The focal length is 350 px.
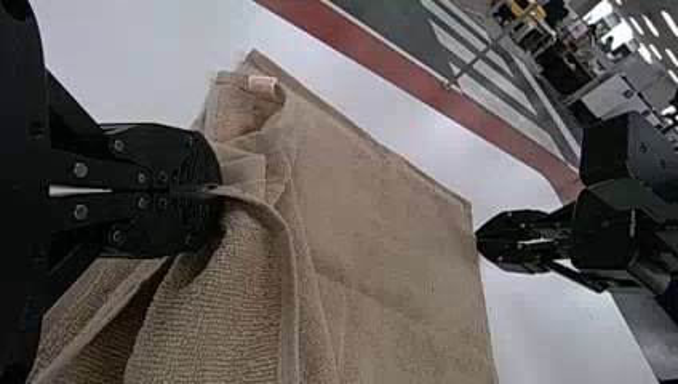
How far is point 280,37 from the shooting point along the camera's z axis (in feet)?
1.367

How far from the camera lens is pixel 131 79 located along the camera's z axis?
0.855 feet

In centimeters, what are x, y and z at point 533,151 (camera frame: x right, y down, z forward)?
(226.9, -46.0, 402.3)

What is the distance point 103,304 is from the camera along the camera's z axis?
175 mm

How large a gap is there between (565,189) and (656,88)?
357.2cm

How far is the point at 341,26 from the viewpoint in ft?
8.768

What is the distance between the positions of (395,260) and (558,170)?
15.511 feet

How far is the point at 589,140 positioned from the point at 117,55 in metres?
0.347

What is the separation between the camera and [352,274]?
0.948 ft

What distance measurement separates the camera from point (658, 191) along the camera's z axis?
213mm

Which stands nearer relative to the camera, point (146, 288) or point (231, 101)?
point (146, 288)

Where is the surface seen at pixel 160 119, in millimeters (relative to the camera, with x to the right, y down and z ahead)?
(-133, -53, 256)

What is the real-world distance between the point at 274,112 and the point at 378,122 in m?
0.168

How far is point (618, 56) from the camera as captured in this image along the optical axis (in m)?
5.910

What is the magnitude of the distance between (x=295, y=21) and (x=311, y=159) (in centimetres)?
224.0

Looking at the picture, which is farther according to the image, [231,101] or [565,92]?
[565,92]

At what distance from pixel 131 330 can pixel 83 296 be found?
2.9 cm

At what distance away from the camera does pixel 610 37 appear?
5.833 metres

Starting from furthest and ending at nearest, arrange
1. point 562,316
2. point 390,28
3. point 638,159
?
1. point 390,28
2. point 562,316
3. point 638,159

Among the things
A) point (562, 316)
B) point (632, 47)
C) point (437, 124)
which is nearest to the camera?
point (562, 316)

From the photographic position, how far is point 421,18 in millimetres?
4183

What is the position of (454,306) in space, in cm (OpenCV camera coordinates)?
(11.4, 11.4, 34.0)

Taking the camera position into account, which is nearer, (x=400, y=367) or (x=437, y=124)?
(x=400, y=367)
